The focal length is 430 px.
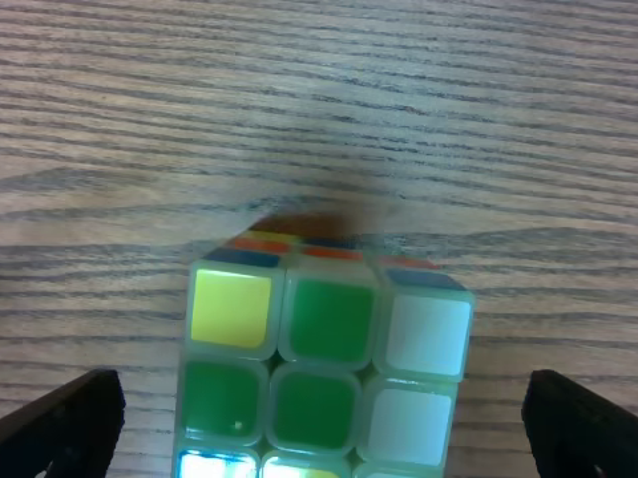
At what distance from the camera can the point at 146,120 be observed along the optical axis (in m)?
0.137

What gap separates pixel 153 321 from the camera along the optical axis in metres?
0.144

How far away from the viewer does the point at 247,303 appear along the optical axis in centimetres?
8.3

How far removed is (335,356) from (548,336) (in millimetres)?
92

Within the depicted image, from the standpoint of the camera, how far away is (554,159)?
13.4 centimetres

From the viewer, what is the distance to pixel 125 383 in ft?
0.482

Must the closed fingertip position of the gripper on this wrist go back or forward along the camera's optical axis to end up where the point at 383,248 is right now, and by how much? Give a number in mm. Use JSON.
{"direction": "forward", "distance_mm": 44}

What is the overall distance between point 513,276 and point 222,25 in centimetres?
12.2

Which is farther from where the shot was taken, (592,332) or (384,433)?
(592,332)

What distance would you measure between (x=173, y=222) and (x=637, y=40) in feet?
0.506

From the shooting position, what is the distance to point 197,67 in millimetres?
134

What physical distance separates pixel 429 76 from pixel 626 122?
0.063 m

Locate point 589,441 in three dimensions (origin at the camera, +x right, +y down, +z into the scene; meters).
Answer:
(0.046, 0.035, 0.073)

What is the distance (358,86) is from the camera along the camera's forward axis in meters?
0.134

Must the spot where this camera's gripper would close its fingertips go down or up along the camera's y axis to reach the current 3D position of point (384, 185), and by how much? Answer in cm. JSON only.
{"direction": "up", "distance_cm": 5.1}

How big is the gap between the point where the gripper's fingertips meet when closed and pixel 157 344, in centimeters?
7.3

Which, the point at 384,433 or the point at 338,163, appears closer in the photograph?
the point at 384,433

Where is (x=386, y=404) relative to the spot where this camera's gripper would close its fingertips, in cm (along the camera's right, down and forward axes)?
(1.4, -0.2, -1.1)

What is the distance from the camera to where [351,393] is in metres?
0.084

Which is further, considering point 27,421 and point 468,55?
point 468,55

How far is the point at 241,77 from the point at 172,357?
0.095 meters

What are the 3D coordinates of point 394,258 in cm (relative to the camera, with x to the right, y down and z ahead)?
(2.3, 0.6, 13.0)

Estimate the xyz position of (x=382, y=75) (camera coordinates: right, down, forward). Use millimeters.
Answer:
(20, -51, 133)

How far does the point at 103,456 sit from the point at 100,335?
2.57 inches

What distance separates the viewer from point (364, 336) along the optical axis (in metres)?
0.083
